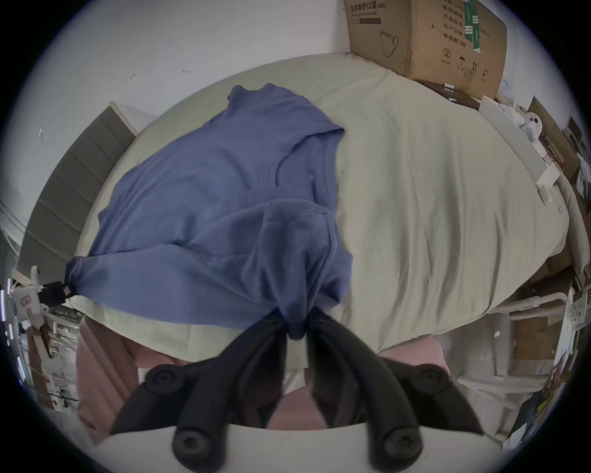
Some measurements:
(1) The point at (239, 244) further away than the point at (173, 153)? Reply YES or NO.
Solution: NO
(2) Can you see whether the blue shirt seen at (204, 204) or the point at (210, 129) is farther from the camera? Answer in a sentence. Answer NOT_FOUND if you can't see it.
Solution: Of the blue shirt seen at (204, 204) and the point at (210, 129), the one with the larger depth is the point at (210, 129).
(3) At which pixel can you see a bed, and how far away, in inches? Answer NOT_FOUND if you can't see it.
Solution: (432, 198), 6 inches
